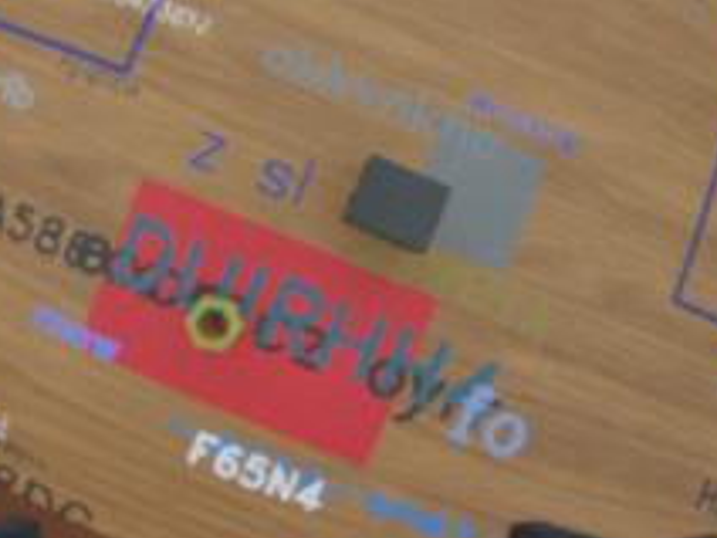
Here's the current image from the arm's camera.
| the nut located at 197,329 distance from lens | 27 cm |
| lens-to-point 191,99 distance | 28 cm |
| range to point 18,187 | 27 cm |
| depth of point 647,363 | 29 cm |
| camera-to-block located at 397,204 distance | 25 cm |
| point 465,367 distance from viewpoint | 29 cm |
| camera-to-point 89,113 distance | 27 cm |
| distance the nut located at 197,329 to the block located at 397,204 | 9 cm |
